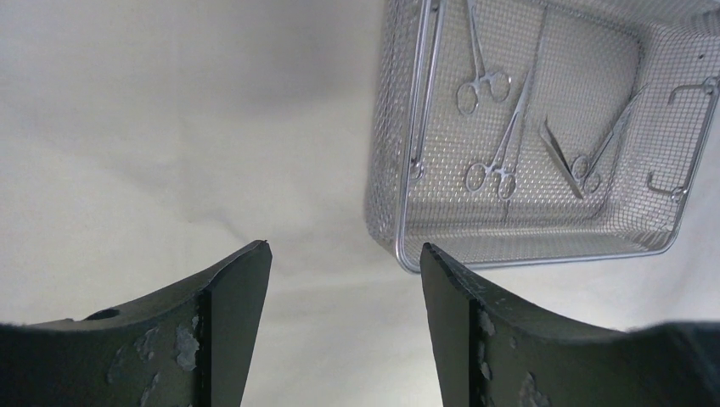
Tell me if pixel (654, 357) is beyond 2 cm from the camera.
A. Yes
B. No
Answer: A
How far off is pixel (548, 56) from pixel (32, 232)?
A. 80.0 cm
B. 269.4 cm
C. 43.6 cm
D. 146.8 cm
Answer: C
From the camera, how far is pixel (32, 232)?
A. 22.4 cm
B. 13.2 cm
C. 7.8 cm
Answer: A
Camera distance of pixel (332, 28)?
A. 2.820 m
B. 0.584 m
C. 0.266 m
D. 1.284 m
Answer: C
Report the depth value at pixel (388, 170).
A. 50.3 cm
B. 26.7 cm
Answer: B
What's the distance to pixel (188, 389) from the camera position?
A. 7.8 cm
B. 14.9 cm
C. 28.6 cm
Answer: A
